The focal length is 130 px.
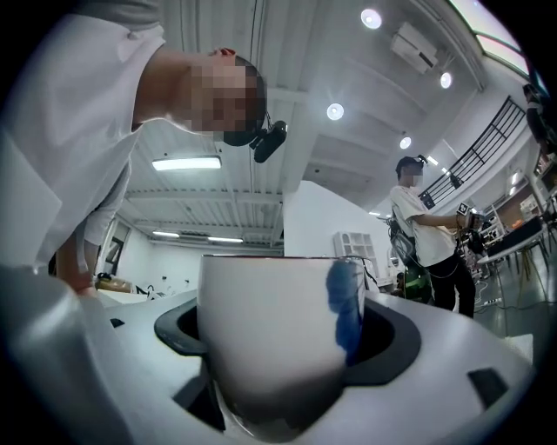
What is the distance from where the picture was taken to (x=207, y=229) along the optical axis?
4.110 meters

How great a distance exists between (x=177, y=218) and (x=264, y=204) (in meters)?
3.089

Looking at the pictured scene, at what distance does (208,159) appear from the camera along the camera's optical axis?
1535 mm

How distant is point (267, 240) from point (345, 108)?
472.9 centimetres

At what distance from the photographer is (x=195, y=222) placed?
158.07 inches

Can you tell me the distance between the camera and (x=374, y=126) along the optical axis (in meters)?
2.838

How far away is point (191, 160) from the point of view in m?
1.512

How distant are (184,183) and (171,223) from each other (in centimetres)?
267.3

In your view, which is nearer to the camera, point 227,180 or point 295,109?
point 295,109

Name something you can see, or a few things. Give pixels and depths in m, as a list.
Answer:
- mug (270, 329): 0.053 m

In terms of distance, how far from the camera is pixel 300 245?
2.025 meters

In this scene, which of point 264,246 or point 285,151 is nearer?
point 285,151

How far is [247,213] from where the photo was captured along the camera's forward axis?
3.451 meters

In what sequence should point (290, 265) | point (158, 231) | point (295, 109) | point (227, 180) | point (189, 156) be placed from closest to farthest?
point (290, 265) → point (295, 109) → point (189, 156) → point (227, 180) → point (158, 231)

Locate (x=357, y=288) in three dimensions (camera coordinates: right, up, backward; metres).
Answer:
(0.046, -0.039, -0.067)

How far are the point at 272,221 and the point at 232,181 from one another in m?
1.769

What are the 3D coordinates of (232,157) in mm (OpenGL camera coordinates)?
(-733, 1039, -1896)

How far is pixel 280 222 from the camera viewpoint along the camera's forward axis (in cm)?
339.9
